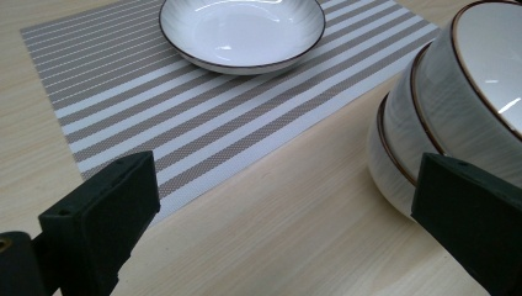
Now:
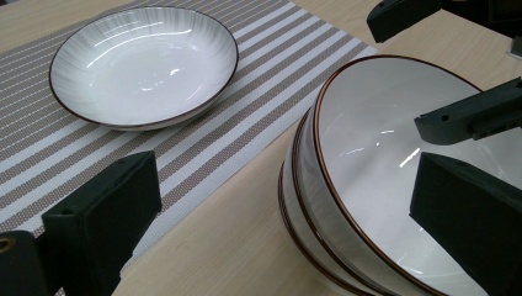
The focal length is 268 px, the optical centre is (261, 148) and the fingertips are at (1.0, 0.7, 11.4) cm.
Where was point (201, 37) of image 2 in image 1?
[285, 6]
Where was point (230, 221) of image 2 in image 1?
[311, 162]
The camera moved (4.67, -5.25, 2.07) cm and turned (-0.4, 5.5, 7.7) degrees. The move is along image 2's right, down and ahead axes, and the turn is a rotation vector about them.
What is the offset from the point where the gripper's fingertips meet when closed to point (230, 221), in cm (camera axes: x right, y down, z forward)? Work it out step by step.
Match in image 1: (311, 162)
Lens distortion: small
With the camera's turn undone = (311, 162) rotated by (0.4, -5.5, -7.7) degrees = (286, 155)
Disparity in y = 155 - 221 = -66 px
Pixels from centre = 155 - 148 = 7 px
Depth = (focal length * move down - pixels from centre * move ahead) / disparity = (268 * (-5.25) - 7 * 2.07) / (-66) = (-1407 - 14.49) / (-66) = -1421.49 / (-66) = 21.5 cm
Right of the camera = (x - centre x) * depth / focal length = (230 - 261) * 21.5 / 268 = -2.5 cm
Down from the camera = (y - centre y) * depth / focal length = (221 - 148) * 21.5 / 268 = 5.9 cm
From the fingertips = (right, down, depth) - fingertips = (-2.5, 5.9, 21.5) - (1.0, 0.7, 11.4) = (-3.5, 5.2, 10.1) cm
Between the fingers? no
